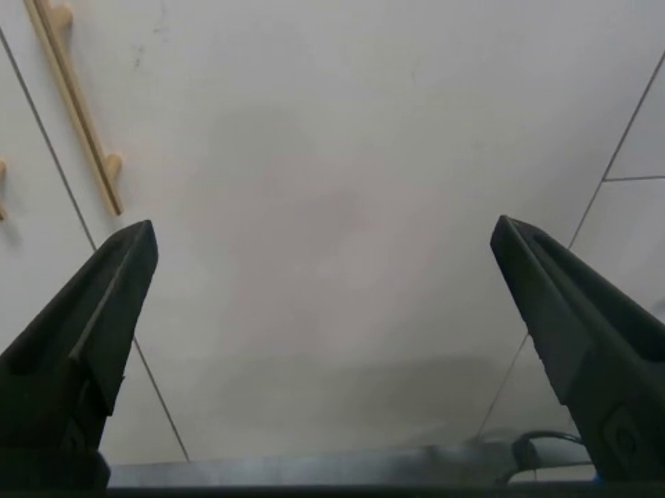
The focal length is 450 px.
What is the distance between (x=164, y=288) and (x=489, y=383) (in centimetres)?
39.0

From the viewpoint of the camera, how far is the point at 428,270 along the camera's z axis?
1.276 ft

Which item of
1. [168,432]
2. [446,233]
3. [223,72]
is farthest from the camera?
[168,432]

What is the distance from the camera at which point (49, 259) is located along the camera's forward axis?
320mm

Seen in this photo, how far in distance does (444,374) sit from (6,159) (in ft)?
1.494

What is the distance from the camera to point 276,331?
0.414 metres

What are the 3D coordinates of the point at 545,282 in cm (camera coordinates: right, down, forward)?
(4.9, 0.8, 10.7)

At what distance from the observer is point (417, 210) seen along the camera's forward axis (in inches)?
13.49

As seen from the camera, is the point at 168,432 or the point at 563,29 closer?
the point at 563,29

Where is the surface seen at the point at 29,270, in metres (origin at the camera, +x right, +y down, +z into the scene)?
(-0.234, 0.017, 0.324)

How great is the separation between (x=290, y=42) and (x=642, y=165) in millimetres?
276

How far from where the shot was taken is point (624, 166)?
346 mm

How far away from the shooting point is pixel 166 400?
0.471 metres

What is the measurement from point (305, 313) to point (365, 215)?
4.59 inches

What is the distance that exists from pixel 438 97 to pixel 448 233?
4.56 inches

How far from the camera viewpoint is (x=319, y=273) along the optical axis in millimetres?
372

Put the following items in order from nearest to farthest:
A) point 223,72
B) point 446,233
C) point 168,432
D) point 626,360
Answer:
point 626,360, point 223,72, point 446,233, point 168,432

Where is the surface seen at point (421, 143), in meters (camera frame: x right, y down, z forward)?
(0.058, -0.070, 0.304)

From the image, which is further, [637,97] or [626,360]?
[637,97]

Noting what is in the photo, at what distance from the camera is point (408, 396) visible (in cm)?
53.2

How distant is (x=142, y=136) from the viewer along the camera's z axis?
26.8cm

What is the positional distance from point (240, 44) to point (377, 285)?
0.742 feet

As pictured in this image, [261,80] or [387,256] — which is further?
[387,256]
